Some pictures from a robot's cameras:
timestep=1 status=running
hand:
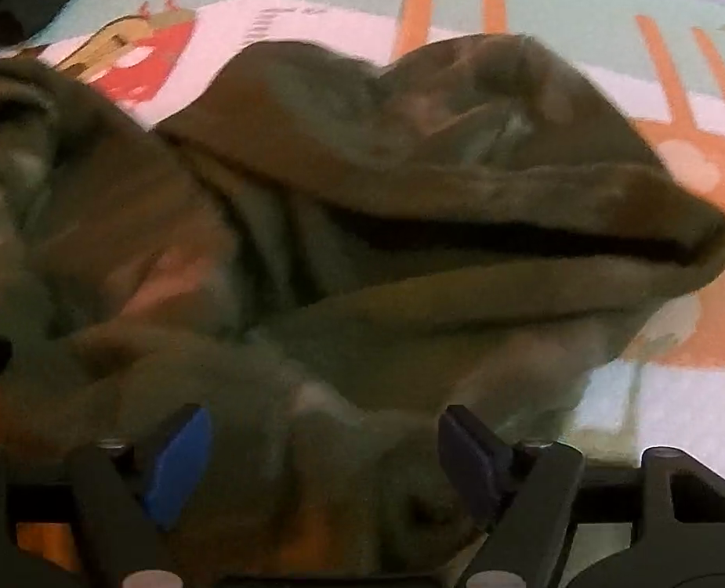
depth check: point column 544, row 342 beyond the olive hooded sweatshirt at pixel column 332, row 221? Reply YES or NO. NO
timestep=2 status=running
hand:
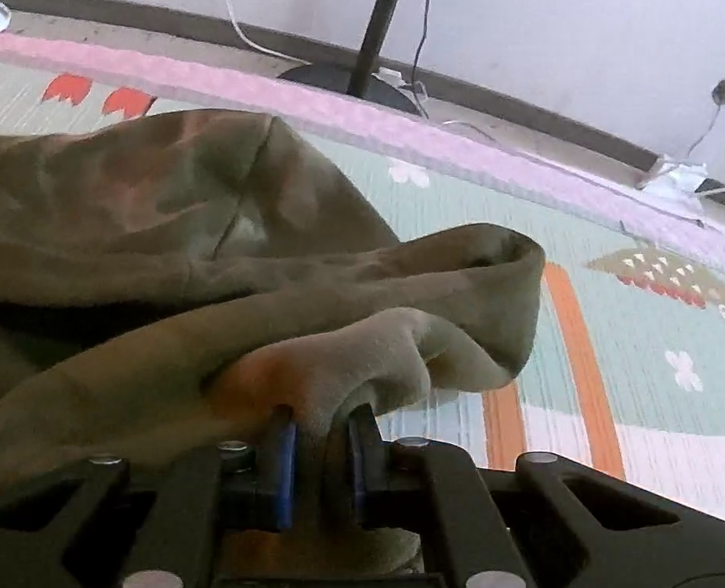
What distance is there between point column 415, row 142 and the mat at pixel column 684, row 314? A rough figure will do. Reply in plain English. Best guess: 0.23 m.
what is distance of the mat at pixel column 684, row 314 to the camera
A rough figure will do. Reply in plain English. It's roughly 0.39 m from the lens.
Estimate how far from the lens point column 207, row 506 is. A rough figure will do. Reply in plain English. It's 0.07 m away.
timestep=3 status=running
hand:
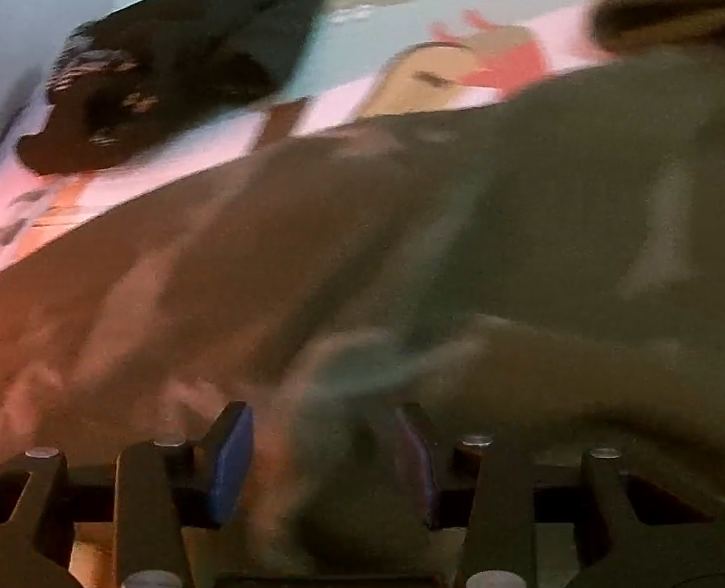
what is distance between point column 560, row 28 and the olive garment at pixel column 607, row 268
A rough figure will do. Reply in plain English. My estimate is 0.21 m.
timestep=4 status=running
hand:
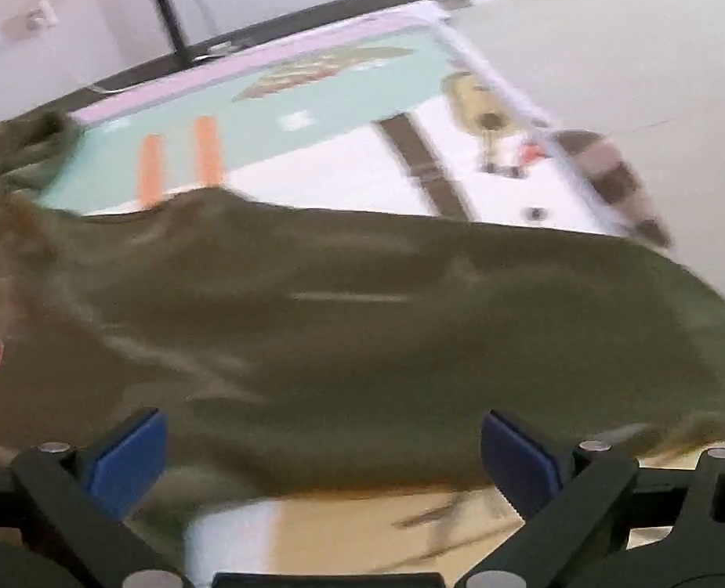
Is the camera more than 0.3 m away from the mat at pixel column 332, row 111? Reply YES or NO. YES
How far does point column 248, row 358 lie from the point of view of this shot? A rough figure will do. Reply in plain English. Approximately 0.36 m.
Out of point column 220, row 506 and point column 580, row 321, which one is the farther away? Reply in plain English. Point column 580, row 321, it's more distant.
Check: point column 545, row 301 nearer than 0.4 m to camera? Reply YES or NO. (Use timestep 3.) YES
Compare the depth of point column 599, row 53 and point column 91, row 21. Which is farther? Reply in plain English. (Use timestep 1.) Point column 91, row 21, by depth.
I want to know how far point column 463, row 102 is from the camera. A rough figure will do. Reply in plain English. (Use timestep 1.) 0.34 m, roughly.
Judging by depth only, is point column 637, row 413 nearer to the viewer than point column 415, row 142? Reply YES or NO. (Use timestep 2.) YES
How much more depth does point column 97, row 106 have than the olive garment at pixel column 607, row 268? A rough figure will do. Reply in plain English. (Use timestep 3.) Something like 0.21 m.
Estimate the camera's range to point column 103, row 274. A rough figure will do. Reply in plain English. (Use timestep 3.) 0.32 m or so.
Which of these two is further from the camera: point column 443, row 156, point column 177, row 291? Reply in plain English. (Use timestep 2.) It would be point column 443, row 156.
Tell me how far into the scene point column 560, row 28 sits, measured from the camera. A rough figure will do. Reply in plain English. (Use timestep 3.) Its depth is about 0.33 m.
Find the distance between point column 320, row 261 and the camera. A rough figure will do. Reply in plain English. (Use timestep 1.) Depth: 0.27 m.
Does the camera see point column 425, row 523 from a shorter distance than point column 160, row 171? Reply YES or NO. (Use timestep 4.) YES
